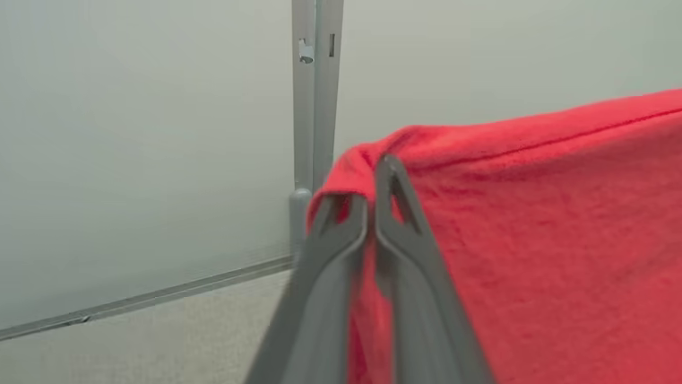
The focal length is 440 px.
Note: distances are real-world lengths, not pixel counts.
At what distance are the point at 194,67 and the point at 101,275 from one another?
37.8 cm

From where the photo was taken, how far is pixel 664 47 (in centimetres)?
90.2

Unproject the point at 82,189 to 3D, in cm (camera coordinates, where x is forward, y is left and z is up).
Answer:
(60.5, 35.4, 0.4)

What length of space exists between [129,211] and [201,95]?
0.212m

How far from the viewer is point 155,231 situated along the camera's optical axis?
69.4 centimetres

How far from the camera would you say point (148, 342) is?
0.383 meters

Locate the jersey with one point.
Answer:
(589, 268)

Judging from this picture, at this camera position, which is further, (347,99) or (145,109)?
(347,99)

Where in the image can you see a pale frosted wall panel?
(7, 63)

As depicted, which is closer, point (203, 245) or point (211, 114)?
point (211, 114)

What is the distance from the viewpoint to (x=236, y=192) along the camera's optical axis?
708 millimetres

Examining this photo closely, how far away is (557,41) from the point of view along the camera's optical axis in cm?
77.7

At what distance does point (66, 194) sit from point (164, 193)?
124 mm

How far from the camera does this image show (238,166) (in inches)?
26.76

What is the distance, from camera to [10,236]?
60.8 cm

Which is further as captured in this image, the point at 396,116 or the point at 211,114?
the point at 396,116

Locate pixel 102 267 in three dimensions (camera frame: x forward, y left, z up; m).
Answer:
(0.699, 0.370, -0.116)

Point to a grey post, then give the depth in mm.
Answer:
[326, 18], 587 mm

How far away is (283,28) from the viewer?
0.568 m

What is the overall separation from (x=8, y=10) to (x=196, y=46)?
0.195m
